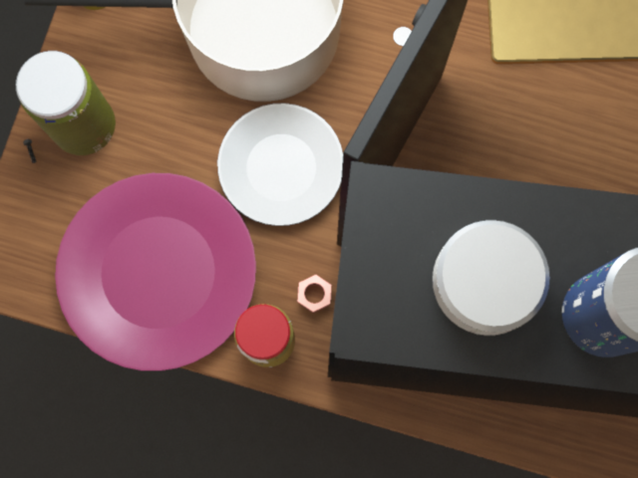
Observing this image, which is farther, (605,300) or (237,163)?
(237,163)

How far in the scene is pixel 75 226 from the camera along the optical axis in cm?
115.7

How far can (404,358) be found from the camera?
739 mm

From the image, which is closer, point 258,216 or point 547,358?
point 547,358

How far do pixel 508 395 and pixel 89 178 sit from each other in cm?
57.3

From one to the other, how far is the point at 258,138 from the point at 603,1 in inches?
18.62

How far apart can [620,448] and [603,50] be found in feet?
1.612

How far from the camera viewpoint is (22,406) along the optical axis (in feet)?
6.098

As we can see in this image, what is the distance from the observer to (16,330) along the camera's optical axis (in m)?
1.887

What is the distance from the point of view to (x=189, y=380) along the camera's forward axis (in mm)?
1866

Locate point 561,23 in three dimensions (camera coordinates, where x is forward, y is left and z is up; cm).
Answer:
(121.2, -30.8, 27.4)

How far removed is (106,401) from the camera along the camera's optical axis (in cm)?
186.0

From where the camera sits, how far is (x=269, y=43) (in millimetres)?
1217

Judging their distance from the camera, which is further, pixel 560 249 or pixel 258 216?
pixel 258 216

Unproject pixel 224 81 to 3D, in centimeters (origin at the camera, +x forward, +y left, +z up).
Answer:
(116.0, 11.4, 19.2)

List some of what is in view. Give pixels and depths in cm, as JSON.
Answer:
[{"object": "plate", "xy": [280, 164], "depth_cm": 118.6}]

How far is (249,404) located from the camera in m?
1.857

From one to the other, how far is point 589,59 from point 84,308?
697 mm
